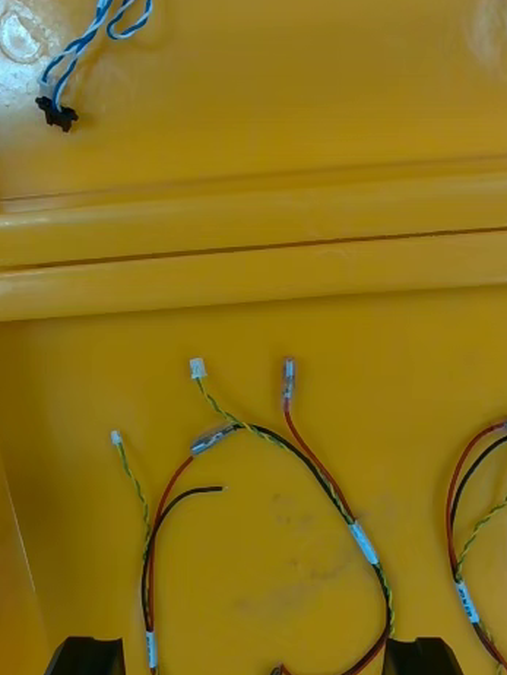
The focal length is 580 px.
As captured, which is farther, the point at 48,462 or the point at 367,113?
the point at 48,462

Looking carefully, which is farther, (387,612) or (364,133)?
(387,612)

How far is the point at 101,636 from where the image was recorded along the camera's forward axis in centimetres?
28.5

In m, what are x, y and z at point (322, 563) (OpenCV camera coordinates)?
(0.033, 0.107, 0.266)

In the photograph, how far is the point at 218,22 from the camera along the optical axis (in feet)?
0.693

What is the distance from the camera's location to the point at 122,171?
0.743 ft

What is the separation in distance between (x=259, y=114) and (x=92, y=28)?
0.065 meters

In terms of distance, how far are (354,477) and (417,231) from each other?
0.129 meters

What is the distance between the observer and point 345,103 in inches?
8.51

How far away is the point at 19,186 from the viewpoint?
0.230 meters

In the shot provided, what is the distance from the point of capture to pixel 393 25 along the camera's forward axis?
0.684ft

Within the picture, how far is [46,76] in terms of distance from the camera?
214 mm

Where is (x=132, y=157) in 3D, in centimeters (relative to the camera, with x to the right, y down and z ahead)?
(-4.6, -6.9, 22.5)

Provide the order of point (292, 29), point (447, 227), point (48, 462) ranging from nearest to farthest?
point (447, 227) < point (292, 29) < point (48, 462)

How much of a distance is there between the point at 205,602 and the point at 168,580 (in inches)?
0.85

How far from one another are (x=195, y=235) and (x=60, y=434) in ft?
0.440

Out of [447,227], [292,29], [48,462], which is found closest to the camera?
[447,227]

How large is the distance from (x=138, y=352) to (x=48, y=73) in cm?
11.0

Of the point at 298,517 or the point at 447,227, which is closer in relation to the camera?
the point at 447,227

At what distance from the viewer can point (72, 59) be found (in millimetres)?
212

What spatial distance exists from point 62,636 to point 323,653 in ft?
0.442

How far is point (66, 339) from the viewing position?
0.245 meters

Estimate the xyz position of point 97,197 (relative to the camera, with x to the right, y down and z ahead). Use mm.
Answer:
(-58, -52, 218)
